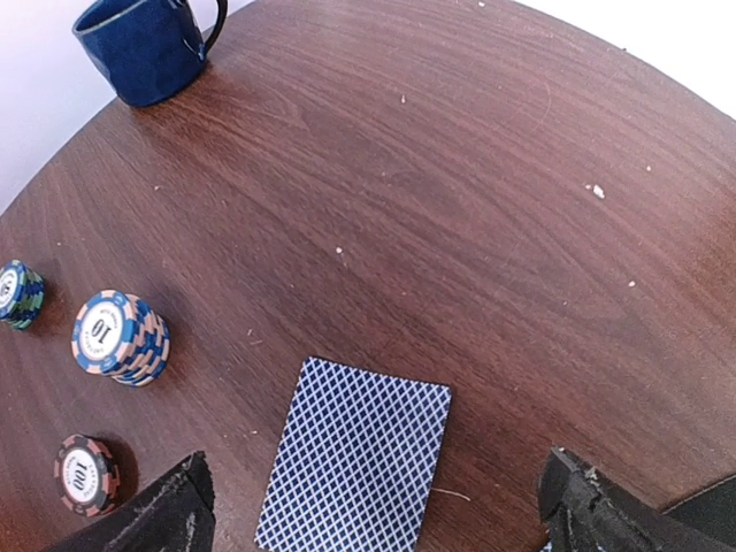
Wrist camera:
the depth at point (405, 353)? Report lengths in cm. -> approximately 15.9cm
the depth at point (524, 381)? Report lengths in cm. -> approximately 14.9cm
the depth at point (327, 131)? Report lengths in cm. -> approximately 21.8cm
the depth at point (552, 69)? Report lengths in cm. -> approximately 23.3cm
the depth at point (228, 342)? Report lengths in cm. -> approximately 16.8cm
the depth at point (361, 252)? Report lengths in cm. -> approximately 18.2cm
